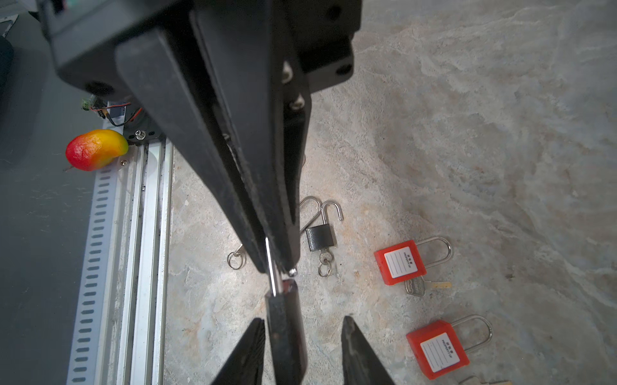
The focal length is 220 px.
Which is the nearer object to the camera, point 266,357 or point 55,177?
point 266,357

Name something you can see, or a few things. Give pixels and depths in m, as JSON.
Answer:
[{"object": "small black padlock", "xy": [319, 235], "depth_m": 0.281}]

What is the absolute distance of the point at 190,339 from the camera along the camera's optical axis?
284 mm

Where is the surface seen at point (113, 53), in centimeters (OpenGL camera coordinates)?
(-5.3, 4.2, -6.3)

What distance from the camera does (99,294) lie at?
30.7 centimetres

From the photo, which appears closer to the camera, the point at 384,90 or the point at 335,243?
the point at 335,243

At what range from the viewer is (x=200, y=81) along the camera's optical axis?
0.065 m

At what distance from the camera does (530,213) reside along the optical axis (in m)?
0.267

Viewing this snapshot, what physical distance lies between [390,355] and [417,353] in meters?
0.032

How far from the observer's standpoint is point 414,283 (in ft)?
0.863

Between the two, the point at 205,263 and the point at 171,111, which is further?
the point at 205,263

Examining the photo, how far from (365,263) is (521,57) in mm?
362

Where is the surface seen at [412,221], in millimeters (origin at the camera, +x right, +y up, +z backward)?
(149, -19, -281)

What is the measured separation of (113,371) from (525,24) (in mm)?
741

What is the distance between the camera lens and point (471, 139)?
296 mm

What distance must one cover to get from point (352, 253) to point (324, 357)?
0.119 m

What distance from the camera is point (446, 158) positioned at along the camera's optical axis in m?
0.294

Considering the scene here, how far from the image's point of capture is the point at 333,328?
26.5cm
